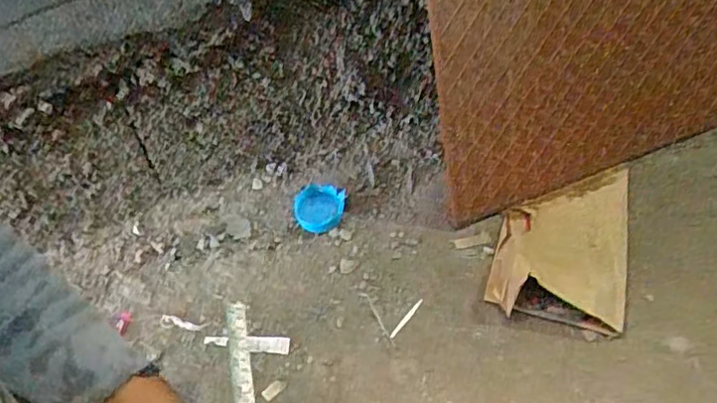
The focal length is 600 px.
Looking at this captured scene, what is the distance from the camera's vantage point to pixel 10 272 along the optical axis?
329 millimetres

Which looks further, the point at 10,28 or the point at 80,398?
the point at 10,28

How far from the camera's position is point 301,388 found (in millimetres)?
589

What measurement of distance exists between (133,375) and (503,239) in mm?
459

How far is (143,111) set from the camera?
2.082ft

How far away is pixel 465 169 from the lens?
708 mm

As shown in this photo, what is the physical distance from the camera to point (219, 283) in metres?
0.682

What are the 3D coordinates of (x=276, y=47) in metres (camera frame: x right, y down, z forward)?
(-0.088, -0.166, 0.646)

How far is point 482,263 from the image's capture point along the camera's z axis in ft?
2.198

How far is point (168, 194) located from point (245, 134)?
11.7 centimetres

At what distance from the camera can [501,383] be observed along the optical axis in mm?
574

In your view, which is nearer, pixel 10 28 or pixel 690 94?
pixel 10 28

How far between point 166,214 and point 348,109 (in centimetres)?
25.3

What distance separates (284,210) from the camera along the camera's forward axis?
734mm

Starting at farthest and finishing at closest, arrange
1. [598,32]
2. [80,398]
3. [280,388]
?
[598,32]
[280,388]
[80,398]

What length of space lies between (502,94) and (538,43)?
0.065 metres

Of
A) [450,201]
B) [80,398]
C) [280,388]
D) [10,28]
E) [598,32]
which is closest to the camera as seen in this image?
[80,398]

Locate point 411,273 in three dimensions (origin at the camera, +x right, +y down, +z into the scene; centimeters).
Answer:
(5.9, 8.1, 67.3)

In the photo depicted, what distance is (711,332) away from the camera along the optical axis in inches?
23.36

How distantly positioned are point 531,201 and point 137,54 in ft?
1.508

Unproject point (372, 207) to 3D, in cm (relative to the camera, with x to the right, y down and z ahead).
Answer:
(1.8, 0.8, 73.9)

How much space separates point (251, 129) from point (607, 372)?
1.501 ft

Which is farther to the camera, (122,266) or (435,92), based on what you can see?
(435,92)
